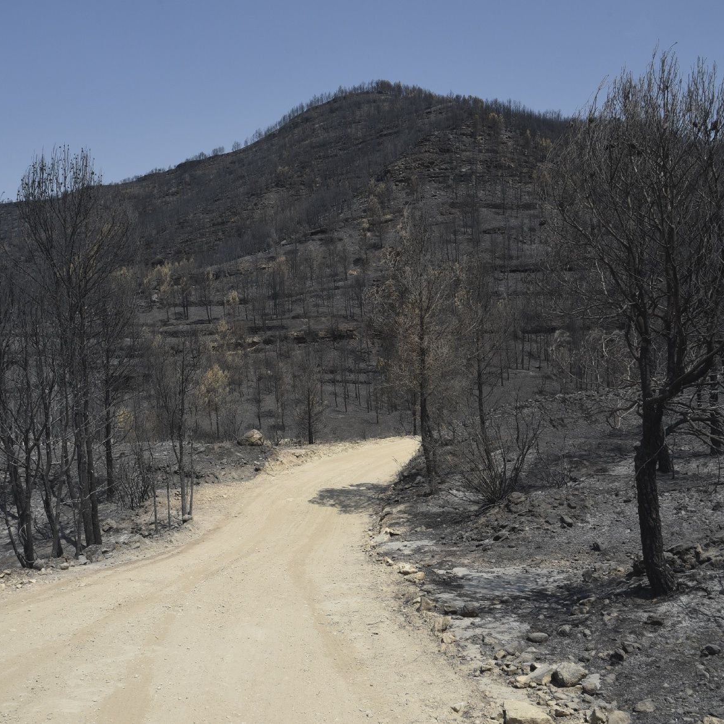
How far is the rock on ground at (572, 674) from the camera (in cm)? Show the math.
Edges: (552, 674), (587, 674)
Physical size ≈ 34.9 cm
Size in pixels = 587 - 552 = 35 px
Focal length ≈ 600 px
Distance = focal length * physical size / size in pixels = 600 * 34.9 / 35 = 598.3 cm
